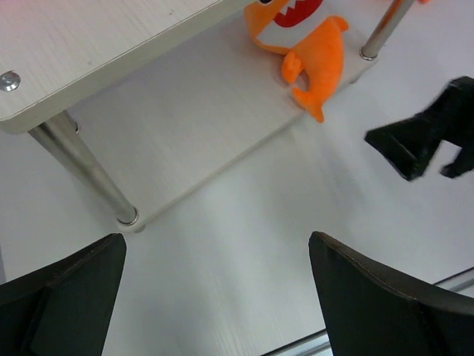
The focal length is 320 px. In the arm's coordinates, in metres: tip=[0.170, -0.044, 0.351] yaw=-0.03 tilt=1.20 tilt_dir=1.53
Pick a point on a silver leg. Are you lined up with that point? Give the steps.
Silver leg: at (55, 134)
Going straight down, the gripper lands at: (213, 289)
Error right in the image ≈ -0.099 m
Error up in the image ≈ 0.071 m
Image right, in the arm's axes = (cos(yaw), sin(yaw)) = (cos(-0.03), sin(-0.03)) = (1.000, -0.030)
Image up, in the arm's axes = (-sin(yaw), cos(yaw)) = (0.030, 1.000)
Move = error right · image right + error up · image up = -0.099 · (1.000, -0.030) + 0.071 · (0.030, 1.000) = (-0.097, 0.074) m
Target = tip + move = (0.170, -0.044) + (-0.097, 0.074) = (0.073, 0.030) m
Distance to move = √((-0.097)² + 0.074²) = 0.122 m
Lined up (within 0.02 m)? 0.122 ≥ 0.02, so no
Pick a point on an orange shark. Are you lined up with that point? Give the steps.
Orange shark: at (317, 56)
Going straight down, the gripper lands at: (213, 289)
Error right in the image ≈ 0.146 m
Error up in the image ≈ 0.312 m
Image right, in the arm's axes = (cos(yaw), sin(yaw)) = (cos(-0.03), sin(-0.03)) = (1.000, -0.030)
Image up, in the arm's axes = (-sin(yaw), cos(yaw)) = (0.030, 1.000)
Move = error right · image right + error up · image up = 0.146 · (1.000, -0.030) + 0.312 · (0.030, 1.000) = (0.155, 0.308) m
Target = tip + move = (0.170, -0.044) + (0.155, 0.308) = (0.325, 0.264) m
Distance to move = √(0.155² + 0.308²) = 0.345 m
Lined up (within 0.02 m)? 0.345 ≥ 0.02, so no
